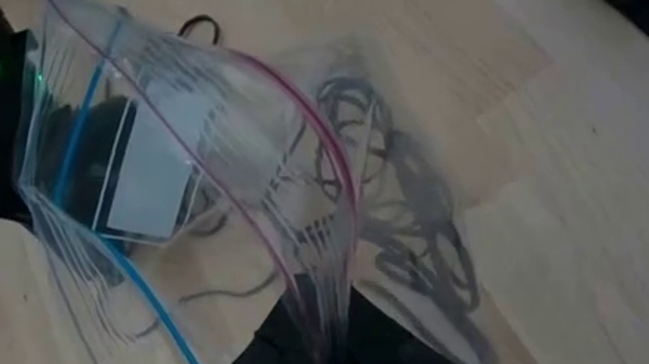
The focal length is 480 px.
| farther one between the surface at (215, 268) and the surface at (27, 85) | The surface at (215, 268) |
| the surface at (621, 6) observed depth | 22cm |
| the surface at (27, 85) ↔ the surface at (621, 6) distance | 27cm |
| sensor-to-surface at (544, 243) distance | 22cm |
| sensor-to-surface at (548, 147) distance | 23cm |
